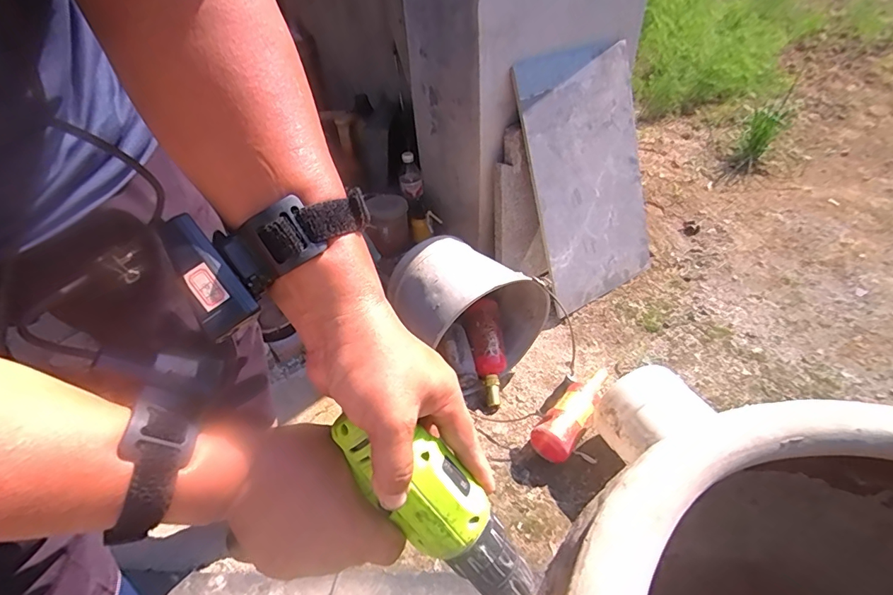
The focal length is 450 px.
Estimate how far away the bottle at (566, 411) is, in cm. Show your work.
Edges: (606, 369), (541, 456)
Physical size ~ 22.3 cm
Size in the image = sqrt((606 - 541)**2 + (456 - 369)**2) = 109 px
Distance = focal length * physical size / size in the image = 450 * 22.3 / 109 = 92.1 cm
